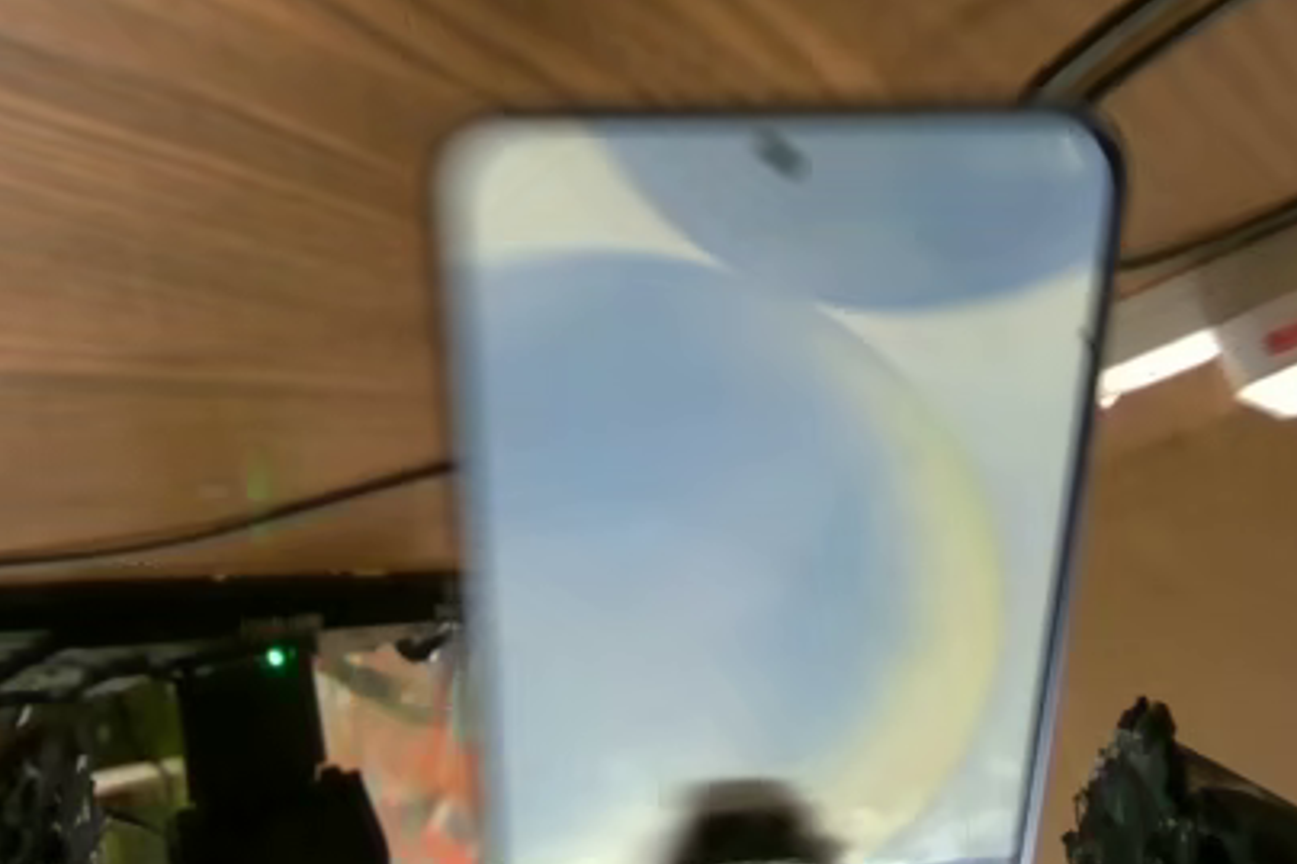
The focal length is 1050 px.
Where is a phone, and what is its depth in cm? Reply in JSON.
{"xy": [775, 316], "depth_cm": 11.5}
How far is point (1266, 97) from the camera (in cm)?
26.6
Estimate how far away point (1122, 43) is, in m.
0.222
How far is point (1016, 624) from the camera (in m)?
0.128
